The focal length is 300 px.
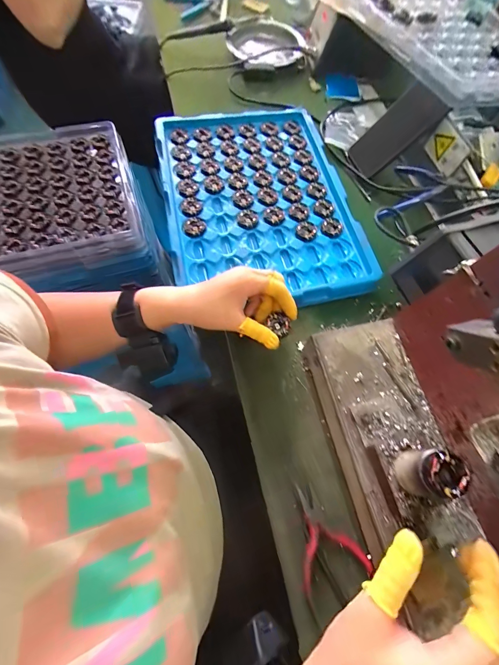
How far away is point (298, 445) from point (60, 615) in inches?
9.44

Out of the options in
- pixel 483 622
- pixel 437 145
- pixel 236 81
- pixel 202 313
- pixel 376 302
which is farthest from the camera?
pixel 236 81

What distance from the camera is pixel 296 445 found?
0.345m

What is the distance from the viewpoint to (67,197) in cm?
50.0

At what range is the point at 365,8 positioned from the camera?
1.651ft

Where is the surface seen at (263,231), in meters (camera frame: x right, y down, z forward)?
(0.020, -0.149, 0.444)

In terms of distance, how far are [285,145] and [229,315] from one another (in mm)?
365

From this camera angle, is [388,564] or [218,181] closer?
[388,564]

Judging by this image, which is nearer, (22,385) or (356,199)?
(22,385)

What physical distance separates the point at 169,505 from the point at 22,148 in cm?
65.9

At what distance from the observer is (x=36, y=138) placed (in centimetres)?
55.1

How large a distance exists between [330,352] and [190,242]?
25.4cm

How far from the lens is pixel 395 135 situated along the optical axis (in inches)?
18.28

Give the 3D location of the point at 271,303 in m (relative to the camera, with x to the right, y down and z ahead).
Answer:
(0.026, -0.035, 0.361)

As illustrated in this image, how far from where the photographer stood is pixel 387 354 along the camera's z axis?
0.336 m

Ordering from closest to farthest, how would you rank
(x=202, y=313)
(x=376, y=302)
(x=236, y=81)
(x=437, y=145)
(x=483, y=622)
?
(x=483, y=622)
(x=202, y=313)
(x=376, y=302)
(x=437, y=145)
(x=236, y=81)

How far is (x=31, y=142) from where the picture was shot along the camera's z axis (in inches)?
21.45

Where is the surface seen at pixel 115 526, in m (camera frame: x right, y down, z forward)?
(-0.098, 0.141, 0.218)

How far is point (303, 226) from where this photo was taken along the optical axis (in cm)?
44.3

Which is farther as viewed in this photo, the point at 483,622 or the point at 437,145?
the point at 437,145

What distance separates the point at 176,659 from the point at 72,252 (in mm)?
492

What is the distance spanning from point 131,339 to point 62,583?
24.1cm

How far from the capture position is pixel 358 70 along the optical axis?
2.014ft
